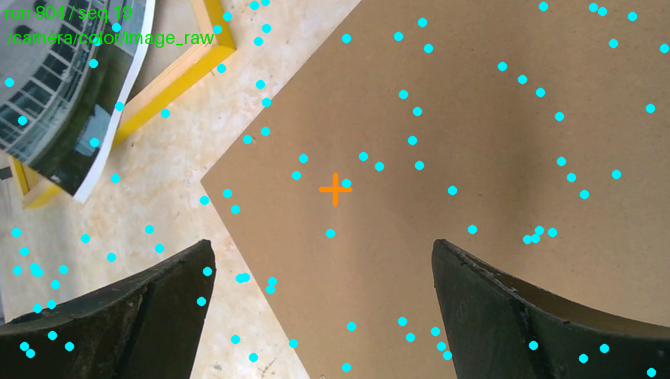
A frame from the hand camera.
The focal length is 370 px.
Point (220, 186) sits 32.7 cm from the camera.
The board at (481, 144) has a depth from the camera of 21.3 cm.
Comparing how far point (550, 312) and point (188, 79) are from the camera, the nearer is point (550, 312).
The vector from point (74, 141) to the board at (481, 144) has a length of 39.7 cm.
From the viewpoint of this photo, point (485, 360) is 9.8 cm away.
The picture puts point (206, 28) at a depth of 29.3 cm.
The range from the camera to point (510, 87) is 20.3 cm.
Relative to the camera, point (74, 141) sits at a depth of 37.9 cm.
